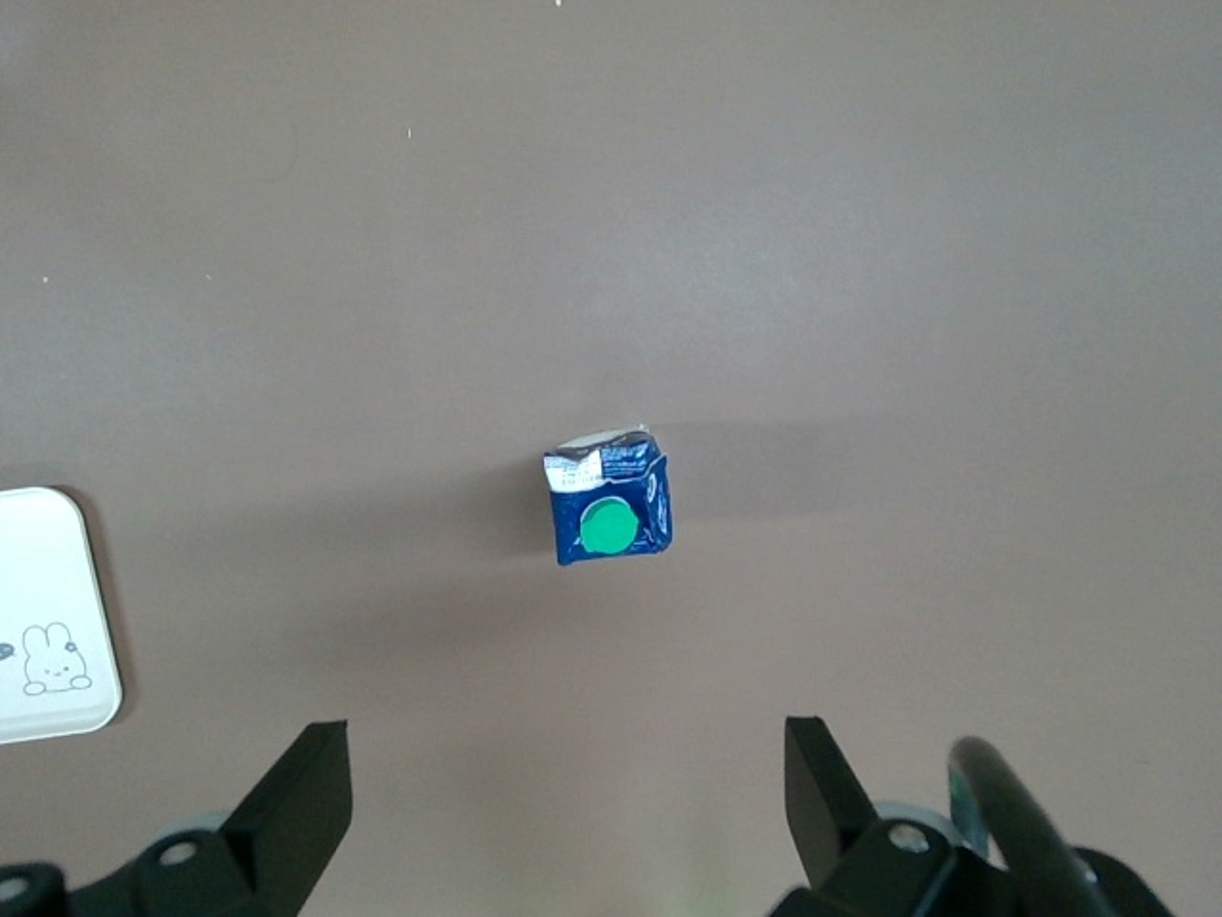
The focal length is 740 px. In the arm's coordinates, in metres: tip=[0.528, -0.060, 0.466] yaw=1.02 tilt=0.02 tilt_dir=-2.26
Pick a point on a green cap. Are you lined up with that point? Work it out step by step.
Green cap: at (608, 520)
Where the gripper would land: (601, 513)
Error right in the picture ~ 0.003 m
Error up in the picture ~ -0.004 m
Picture right, in the arm's axes = (cos(yaw), sin(yaw)) = (cos(1.02), sin(1.02)) = (0.523, 0.852)
Picture up, in the arm's axes = (-sin(yaw), cos(yaw)) = (-0.852, 0.523)
Move = error right * picture right + error up * picture up = 0.003 * (0.523, 0.852) + (-0.004) * (-0.852, 0.523) = (0.005, 0.000) m
Goal = tip + move = (0.528, -0.060) + (0.005, 0.000) = (0.533, -0.060) m
Distance to move = sqrt(0.005**2 + 0.000**2) = 0.005 m
Lined up (within 0.02 m)? 0.005 < 0.02, so yes
